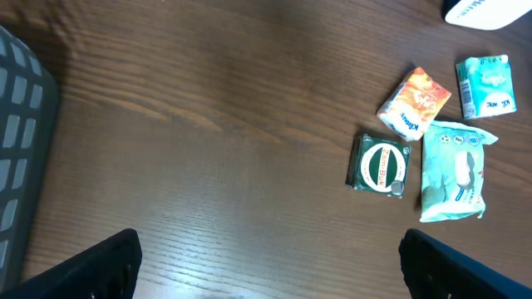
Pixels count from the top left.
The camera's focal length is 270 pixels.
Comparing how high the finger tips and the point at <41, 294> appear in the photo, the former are higher.
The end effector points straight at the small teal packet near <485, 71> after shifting 267 millimetres right and 14 millimetres up.
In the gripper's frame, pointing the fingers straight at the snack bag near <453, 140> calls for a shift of 219 millimetres right and 57 millimetres down.
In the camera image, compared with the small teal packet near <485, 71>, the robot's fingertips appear lower.
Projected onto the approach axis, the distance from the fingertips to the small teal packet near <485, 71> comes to 268 millimetres.
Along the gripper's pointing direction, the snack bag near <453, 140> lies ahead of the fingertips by 219 millimetres.
